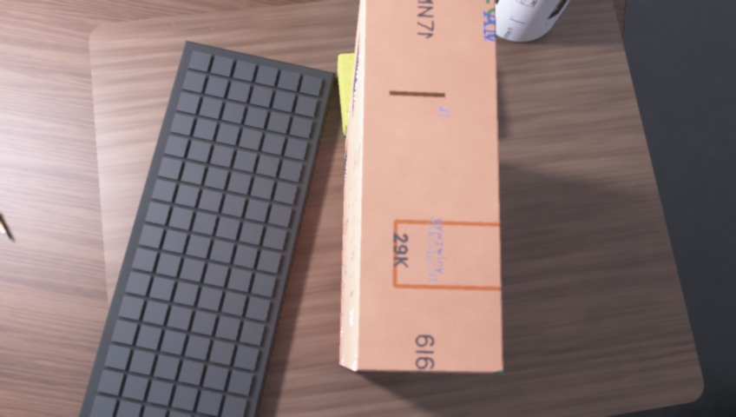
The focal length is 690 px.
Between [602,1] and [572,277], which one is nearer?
[572,277]

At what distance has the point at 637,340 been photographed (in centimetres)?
57.0

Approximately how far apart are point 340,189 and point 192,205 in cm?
12.2

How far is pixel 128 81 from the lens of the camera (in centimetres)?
58.9

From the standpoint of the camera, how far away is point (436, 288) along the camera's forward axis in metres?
0.286

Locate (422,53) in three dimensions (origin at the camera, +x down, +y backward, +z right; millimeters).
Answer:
(-69, -307, 24)

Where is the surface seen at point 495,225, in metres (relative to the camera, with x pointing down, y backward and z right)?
(0.007, -0.293, 0.054)

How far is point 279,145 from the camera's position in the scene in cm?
56.8

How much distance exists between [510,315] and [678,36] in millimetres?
1197

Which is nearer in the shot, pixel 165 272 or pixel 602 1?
pixel 165 272

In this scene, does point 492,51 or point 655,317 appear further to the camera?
point 655,317

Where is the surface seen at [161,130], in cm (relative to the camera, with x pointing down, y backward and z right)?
(-6.4, -56.7, -16.9)

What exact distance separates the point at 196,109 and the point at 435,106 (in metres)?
0.319

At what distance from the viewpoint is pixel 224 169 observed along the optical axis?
0.564 m

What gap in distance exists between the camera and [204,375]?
52.9 cm

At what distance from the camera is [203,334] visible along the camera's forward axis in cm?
53.5

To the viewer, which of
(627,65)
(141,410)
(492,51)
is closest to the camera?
(492,51)

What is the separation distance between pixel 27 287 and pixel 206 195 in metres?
0.158

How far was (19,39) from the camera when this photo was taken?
1.941 ft

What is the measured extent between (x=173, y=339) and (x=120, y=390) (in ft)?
0.176

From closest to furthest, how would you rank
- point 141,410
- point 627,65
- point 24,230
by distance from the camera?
point 141,410 < point 24,230 < point 627,65

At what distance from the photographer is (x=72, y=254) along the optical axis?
557 millimetres
